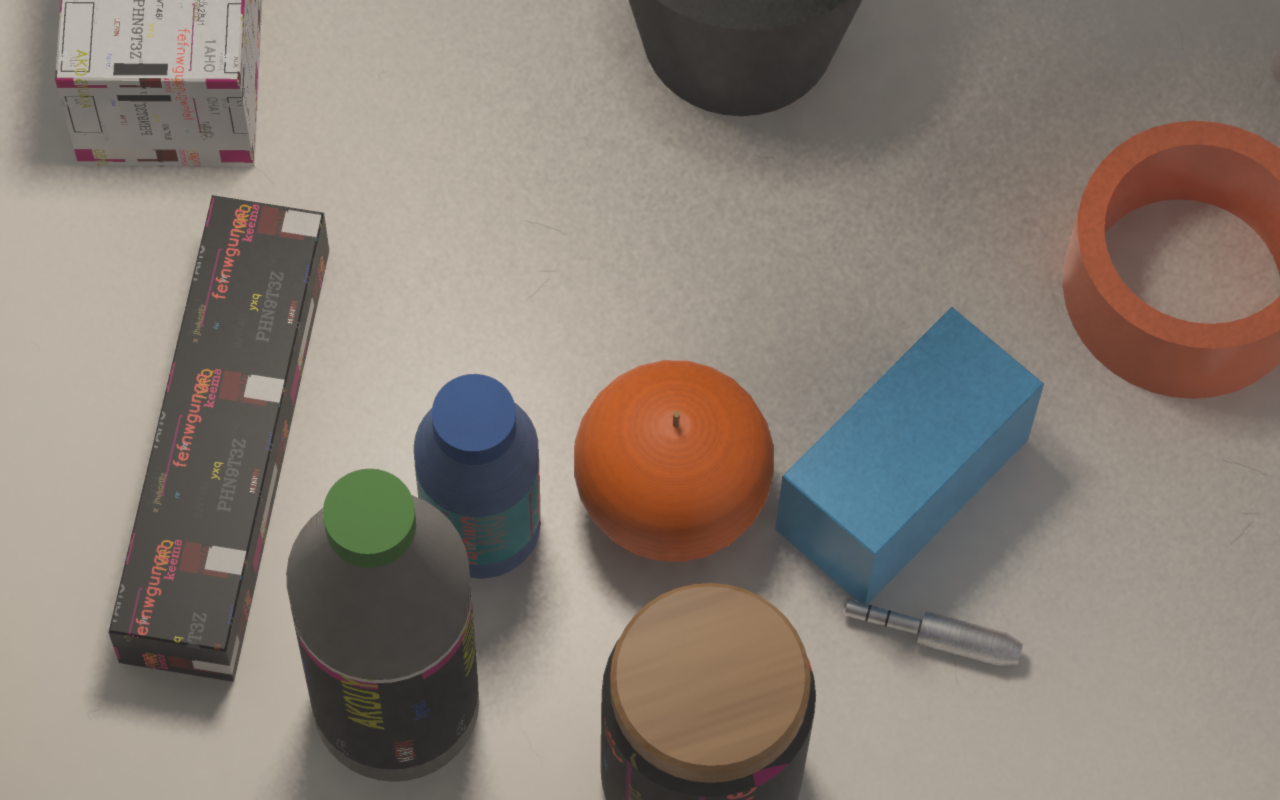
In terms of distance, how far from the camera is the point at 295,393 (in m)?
1.438

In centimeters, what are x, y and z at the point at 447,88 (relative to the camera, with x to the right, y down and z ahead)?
(-7.7, -12.5, 149.9)

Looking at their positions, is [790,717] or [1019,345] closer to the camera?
[790,717]

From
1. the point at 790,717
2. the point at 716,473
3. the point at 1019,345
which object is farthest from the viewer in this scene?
the point at 1019,345

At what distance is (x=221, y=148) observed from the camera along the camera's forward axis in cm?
146.8

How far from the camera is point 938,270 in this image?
147.0 centimetres

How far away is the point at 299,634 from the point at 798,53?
1.038ft

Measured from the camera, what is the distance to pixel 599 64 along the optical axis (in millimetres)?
1505

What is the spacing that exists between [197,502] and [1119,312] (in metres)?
0.354

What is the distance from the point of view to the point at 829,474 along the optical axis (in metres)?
1.375

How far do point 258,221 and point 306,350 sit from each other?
5.4 centimetres

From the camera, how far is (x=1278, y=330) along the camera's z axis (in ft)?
4.624

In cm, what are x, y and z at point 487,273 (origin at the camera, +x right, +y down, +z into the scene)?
(-6.0, -5.0, 146.7)

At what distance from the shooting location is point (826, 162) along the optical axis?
1489 mm

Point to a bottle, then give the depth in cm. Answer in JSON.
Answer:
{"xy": [482, 471], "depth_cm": 133.7}

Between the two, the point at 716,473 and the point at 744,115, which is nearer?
the point at 716,473

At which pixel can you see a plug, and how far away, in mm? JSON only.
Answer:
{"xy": [945, 633], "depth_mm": 1397}

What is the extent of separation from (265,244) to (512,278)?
10.1 cm

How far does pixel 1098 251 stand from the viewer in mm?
1421
